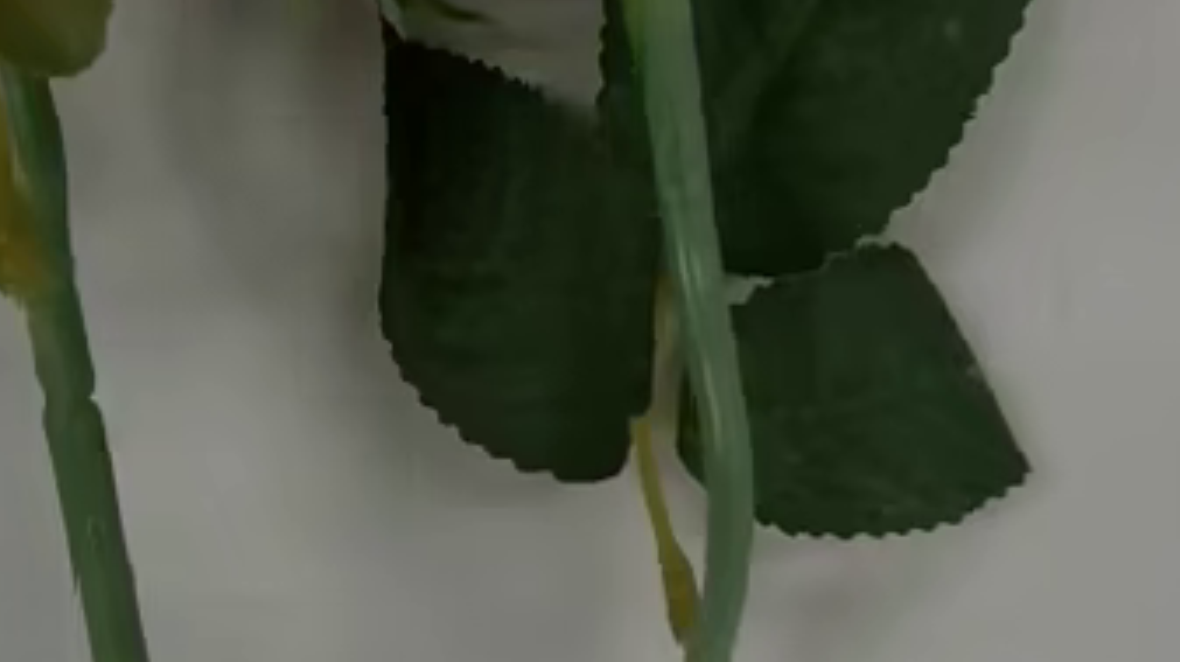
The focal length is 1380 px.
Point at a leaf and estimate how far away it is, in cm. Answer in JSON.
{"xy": [859, 390], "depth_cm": 16.0}
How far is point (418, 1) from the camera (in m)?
0.154
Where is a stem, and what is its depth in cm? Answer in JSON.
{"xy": [78, 446], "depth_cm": 16.6}
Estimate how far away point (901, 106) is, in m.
0.149
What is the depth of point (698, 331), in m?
0.152
